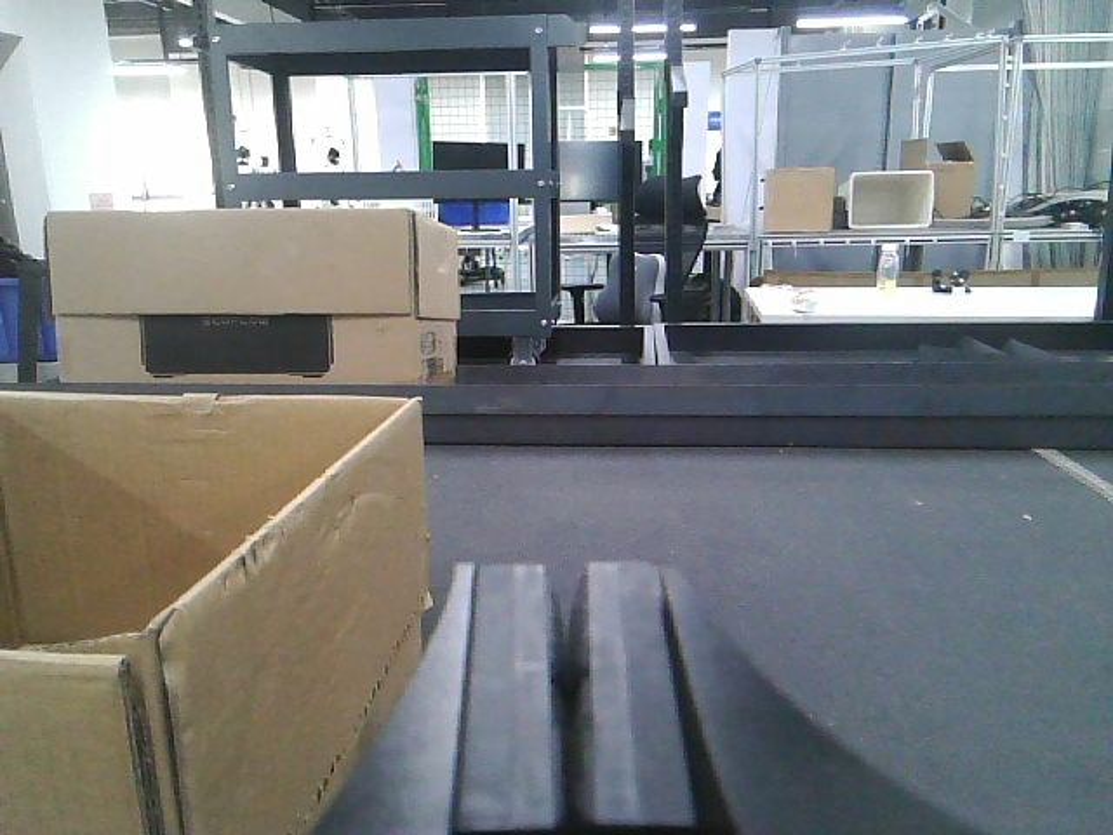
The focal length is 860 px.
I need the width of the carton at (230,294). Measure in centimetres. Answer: 22.3 cm
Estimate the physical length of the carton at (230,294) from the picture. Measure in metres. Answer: 0.518 m
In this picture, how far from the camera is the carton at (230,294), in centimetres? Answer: 111.8 cm
